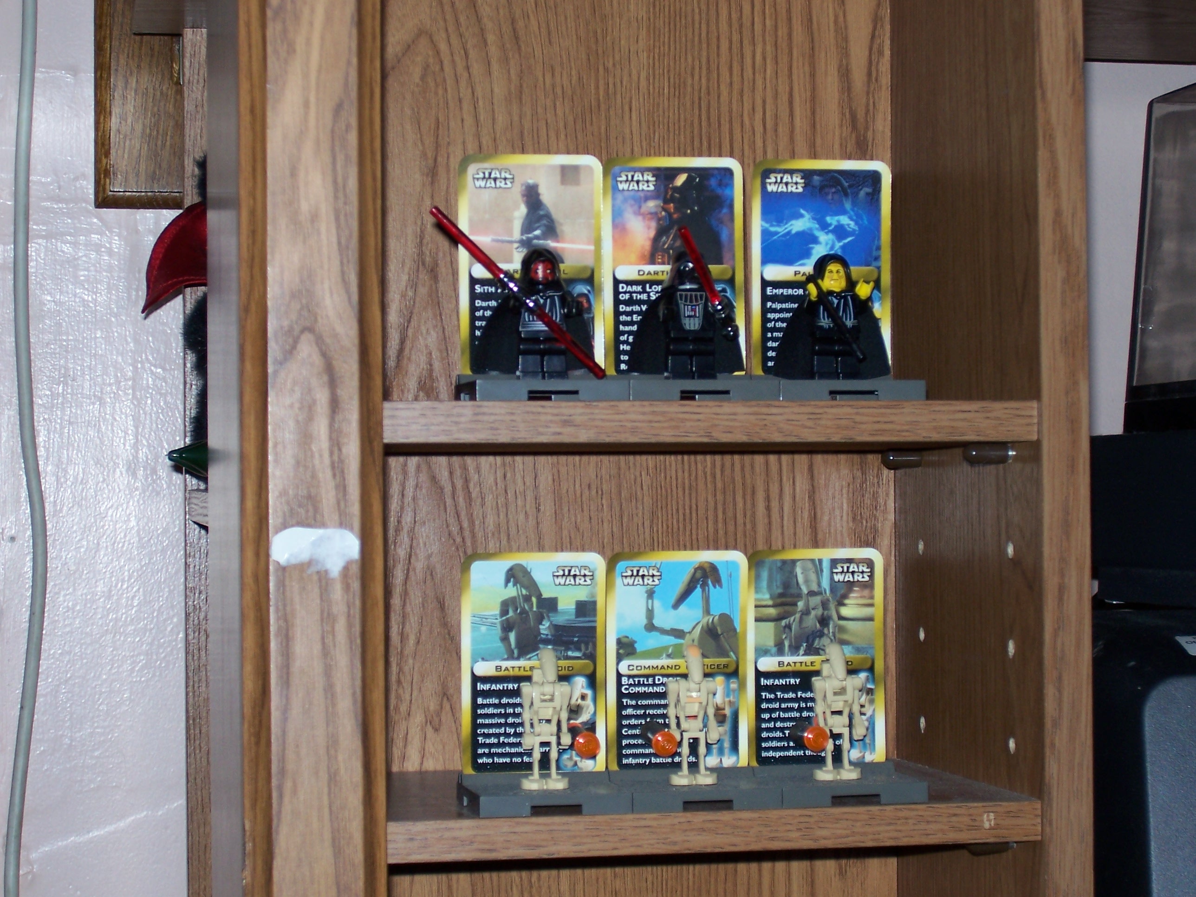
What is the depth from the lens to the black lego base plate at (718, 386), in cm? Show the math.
Edges: (455, 386), (925, 386)
Real size parallel to the image plane ≈ 15.0 cm
Size in the image = 925 - 455 = 470 px
Focal length ≈ 2830 px
Depth = focal length × real size / size in the image = 2830 × 15.0 / 470 = 90.3 cm
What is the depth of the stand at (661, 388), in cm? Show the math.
Edges: (454, 388), (926, 385)
Real size parallel to the image plane ≈ 15.1 cm
Size in the image = √((926 - 454)² + (388 - 385)²) = 472 px
Depth = focal length × real size / size in the image = 2830 × 15.1 / 472 = 90.5 cm
